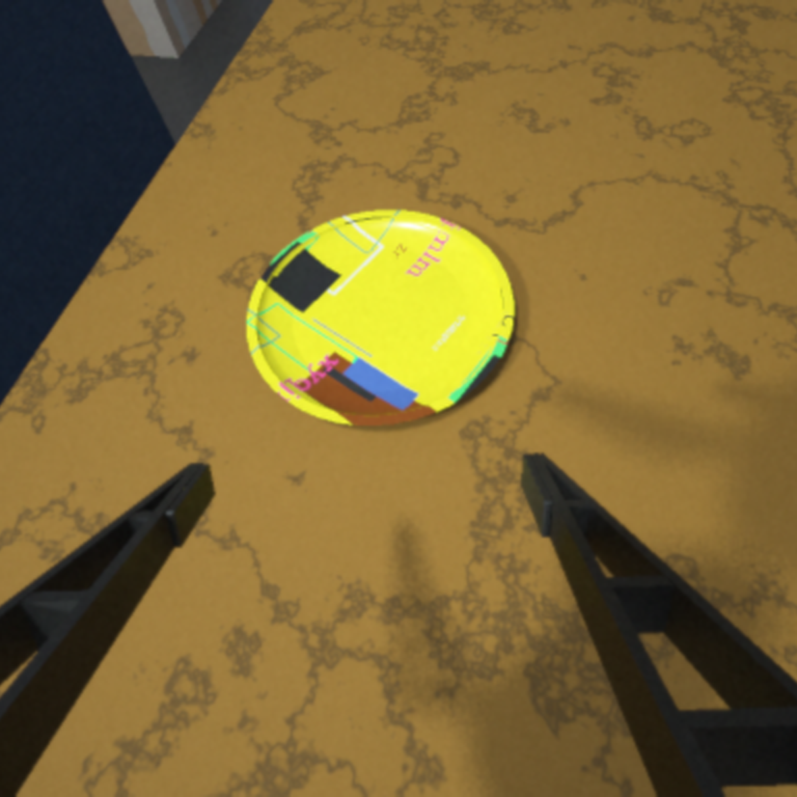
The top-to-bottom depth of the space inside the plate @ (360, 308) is 0.008 m.
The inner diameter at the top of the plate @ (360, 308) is 0.122 m.
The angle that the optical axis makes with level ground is 62 degrees.
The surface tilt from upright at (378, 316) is 90 degrees.
